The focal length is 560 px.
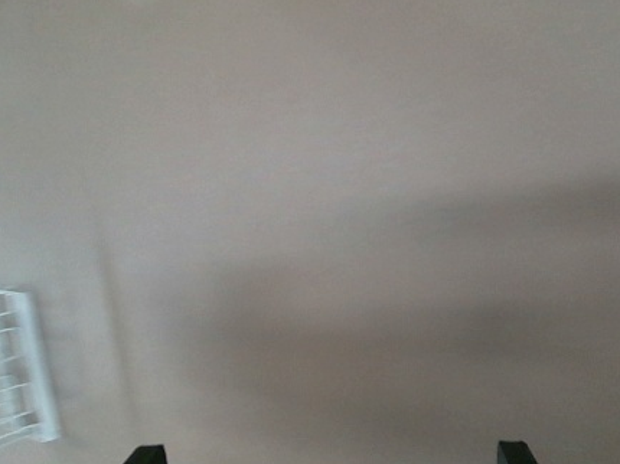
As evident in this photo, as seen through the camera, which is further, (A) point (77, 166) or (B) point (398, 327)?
(A) point (77, 166)

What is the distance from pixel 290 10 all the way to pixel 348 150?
126 mm

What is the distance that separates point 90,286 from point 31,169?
0.644 feet

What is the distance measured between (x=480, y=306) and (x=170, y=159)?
362mm

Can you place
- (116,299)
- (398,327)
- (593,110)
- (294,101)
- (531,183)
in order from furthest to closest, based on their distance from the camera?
(116,299), (294,101), (398,327), (531,183), (593,110)

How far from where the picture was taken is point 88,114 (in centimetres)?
69.2

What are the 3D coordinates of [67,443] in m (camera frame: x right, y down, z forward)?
(-0.364, 0.319, 0.869)

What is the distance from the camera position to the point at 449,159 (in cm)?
38.9

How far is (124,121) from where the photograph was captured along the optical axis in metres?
0.644

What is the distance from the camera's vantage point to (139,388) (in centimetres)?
70.4

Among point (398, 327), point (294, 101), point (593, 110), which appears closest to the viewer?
point (593, 110)

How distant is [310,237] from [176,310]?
0.715ft

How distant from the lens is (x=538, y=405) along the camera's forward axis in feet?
1.209

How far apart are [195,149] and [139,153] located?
0.320 ft

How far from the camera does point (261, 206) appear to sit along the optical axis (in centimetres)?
52.1

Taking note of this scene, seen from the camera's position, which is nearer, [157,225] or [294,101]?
[294,101]

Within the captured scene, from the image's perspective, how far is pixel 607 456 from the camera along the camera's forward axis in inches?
13.41

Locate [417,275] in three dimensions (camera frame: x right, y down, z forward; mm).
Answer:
(82, 34, 420)

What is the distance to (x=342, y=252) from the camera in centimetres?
46.6

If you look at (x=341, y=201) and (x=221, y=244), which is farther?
(x=221, y=244)

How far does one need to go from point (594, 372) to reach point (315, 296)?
0.780 ft

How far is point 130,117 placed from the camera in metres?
0.635

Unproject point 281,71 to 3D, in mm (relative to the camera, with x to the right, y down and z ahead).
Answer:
(-23, -136, 481)
